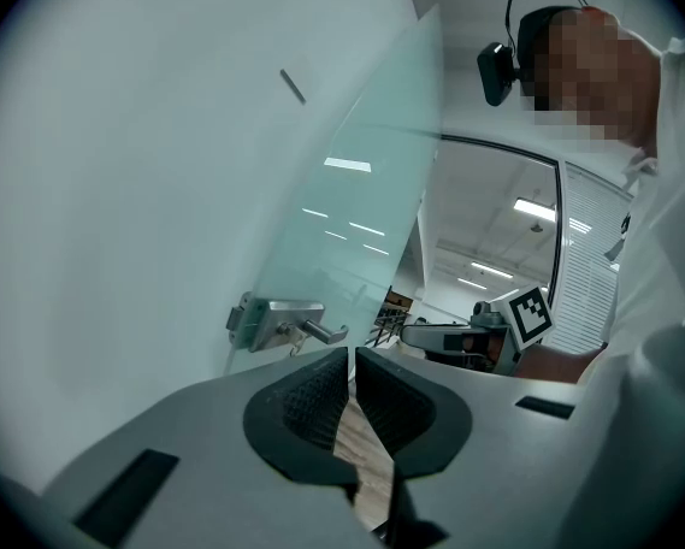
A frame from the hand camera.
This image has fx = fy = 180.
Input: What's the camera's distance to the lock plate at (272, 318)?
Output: I'd estimate 23.4 centimetres.
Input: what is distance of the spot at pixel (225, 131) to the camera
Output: 21.8 centimetres, roughly.
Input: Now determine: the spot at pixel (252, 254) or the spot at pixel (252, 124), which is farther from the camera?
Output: The spot at pixel (252, 254), it's more distant.
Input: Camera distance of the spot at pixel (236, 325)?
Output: Roughly 20.5 centimetres.
